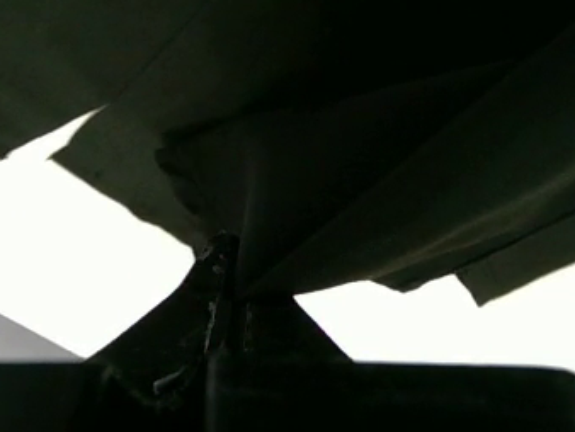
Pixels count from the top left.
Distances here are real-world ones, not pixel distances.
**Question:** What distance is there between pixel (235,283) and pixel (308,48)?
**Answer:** Best guess: 7.5 centimetres.

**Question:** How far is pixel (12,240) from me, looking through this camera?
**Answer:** Approximately 24.8 centimetres.

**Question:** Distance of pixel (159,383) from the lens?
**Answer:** Its depth is about 7.1 centimetres.

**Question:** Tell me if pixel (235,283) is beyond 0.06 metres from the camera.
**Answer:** yes

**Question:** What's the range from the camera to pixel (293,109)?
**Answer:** 17.9 centimetres, roughly.

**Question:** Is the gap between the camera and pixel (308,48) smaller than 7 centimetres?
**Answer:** no

